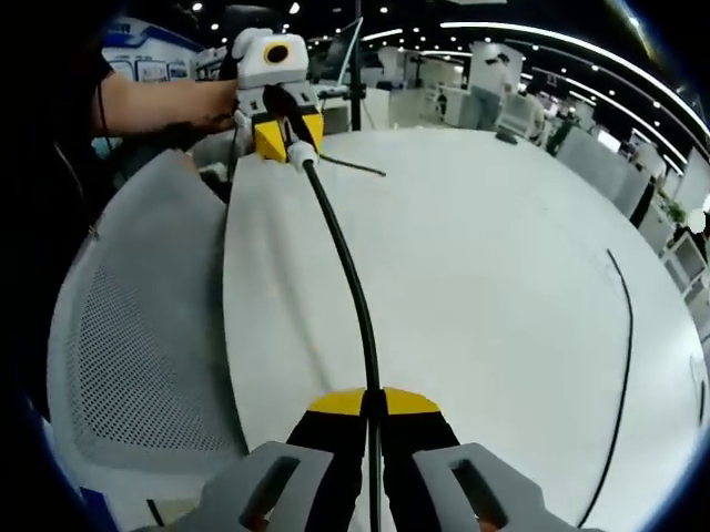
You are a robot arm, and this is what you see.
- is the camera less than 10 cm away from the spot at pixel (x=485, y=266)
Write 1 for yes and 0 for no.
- 0
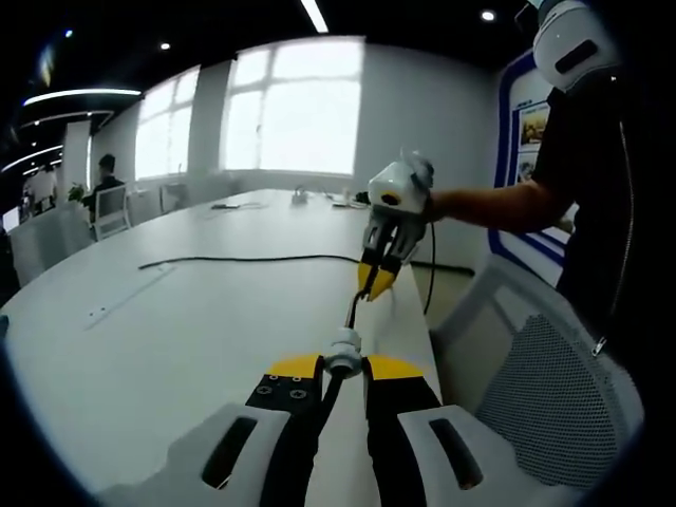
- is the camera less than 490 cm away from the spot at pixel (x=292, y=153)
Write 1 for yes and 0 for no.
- 1
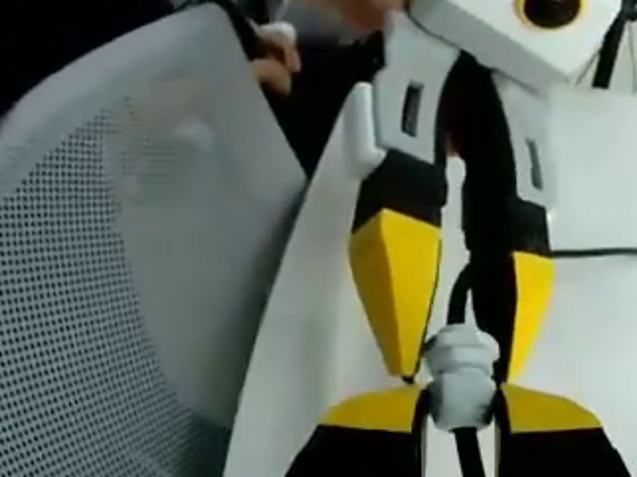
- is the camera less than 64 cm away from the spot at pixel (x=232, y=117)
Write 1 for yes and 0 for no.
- 1
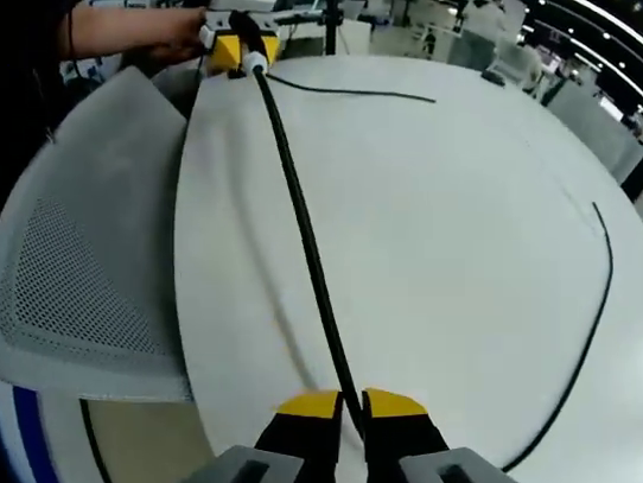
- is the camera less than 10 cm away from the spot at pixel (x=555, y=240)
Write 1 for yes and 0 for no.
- 0
